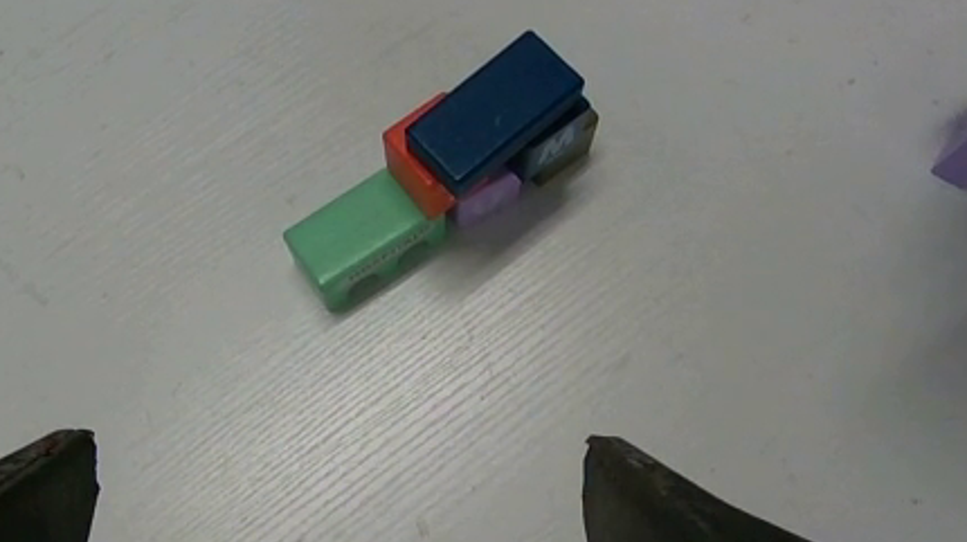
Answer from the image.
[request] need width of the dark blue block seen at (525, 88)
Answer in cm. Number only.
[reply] 3.1
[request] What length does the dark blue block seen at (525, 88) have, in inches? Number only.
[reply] 2.4
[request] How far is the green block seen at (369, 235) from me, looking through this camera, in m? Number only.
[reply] 0.351
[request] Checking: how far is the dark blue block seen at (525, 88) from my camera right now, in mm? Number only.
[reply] 310
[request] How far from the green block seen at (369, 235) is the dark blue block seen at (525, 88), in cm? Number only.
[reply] 8.2
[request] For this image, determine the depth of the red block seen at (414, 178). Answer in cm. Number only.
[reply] 33.0
